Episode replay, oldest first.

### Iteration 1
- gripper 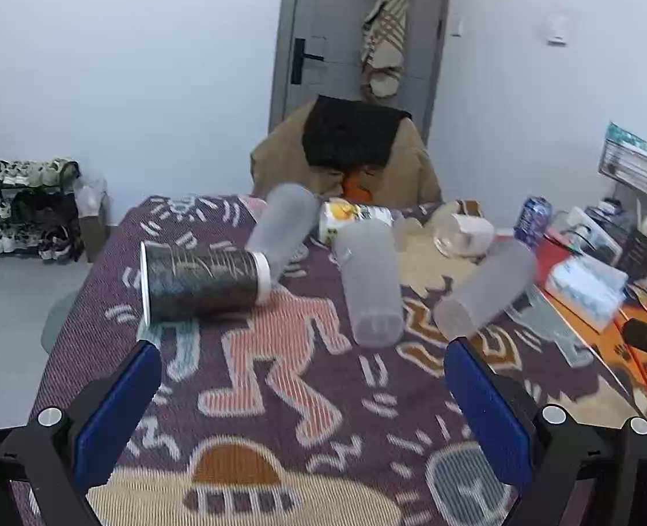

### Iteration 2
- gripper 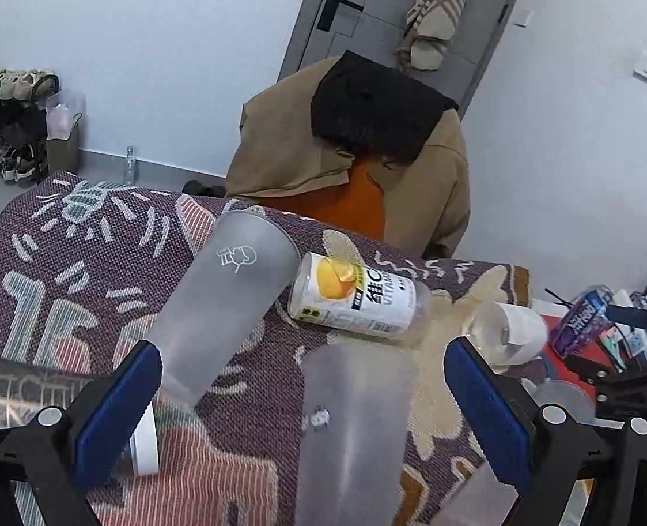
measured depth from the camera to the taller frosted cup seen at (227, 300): 25.1 cm
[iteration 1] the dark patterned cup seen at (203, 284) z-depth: 34.0 cm
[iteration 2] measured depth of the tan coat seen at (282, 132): 82.9 cm
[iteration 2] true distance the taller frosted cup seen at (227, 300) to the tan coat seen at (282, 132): 67.5 cm
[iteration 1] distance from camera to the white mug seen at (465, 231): 55.5 cm
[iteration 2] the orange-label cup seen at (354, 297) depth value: 30.6 cm
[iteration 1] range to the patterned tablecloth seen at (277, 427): 27.7 cm
